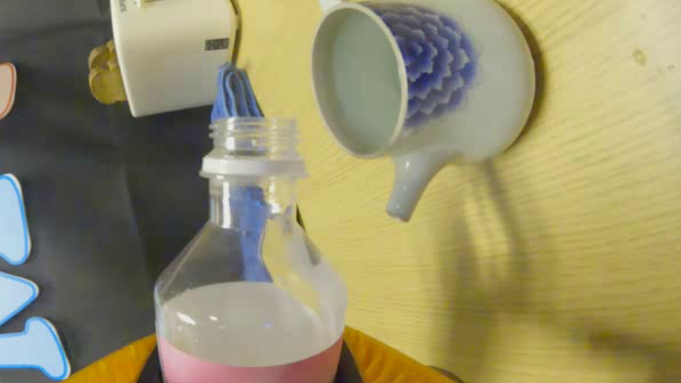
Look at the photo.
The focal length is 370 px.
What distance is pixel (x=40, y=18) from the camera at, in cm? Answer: 49.4cm
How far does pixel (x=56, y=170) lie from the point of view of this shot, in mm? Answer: 450mm
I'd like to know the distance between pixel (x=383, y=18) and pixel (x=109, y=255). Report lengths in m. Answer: 0.534m
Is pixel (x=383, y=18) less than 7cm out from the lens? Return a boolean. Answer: false
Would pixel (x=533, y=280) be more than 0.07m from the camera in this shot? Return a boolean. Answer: true
